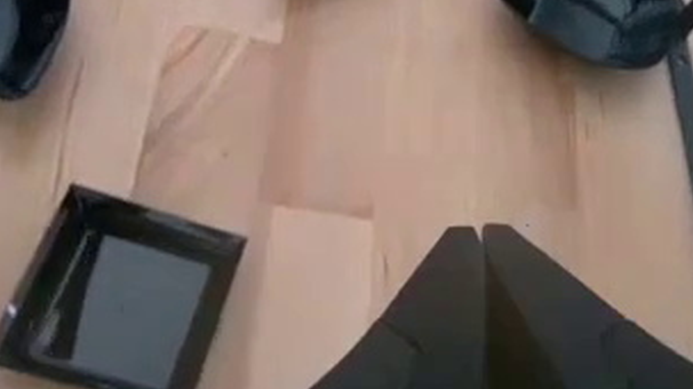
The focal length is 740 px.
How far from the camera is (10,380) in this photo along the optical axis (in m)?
0.244

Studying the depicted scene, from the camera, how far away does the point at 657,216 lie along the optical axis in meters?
0.333

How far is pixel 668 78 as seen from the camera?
1.238ft

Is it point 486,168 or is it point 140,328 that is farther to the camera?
point 486,168

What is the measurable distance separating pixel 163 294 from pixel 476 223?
0.419 ft

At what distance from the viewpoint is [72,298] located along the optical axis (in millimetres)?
253

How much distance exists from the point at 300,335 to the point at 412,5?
0.567ft

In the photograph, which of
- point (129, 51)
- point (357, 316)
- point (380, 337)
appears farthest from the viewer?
point (129, 51)

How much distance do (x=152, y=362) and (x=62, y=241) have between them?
5.1cm

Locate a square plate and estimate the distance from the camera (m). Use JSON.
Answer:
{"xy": [120, 296], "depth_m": 0.257}

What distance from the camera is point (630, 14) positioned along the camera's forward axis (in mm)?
360

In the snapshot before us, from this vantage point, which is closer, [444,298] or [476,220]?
[444,298]

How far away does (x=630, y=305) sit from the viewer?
0.308 metres

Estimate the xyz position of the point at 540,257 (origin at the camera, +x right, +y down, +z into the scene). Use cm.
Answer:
(2.5, 0.8, 9.2)

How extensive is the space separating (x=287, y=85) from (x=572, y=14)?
146 mm

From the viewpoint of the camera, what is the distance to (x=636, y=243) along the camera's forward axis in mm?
324

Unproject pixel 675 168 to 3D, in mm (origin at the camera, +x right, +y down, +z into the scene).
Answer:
(161, -13, 350)

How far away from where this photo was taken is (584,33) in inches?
13.76
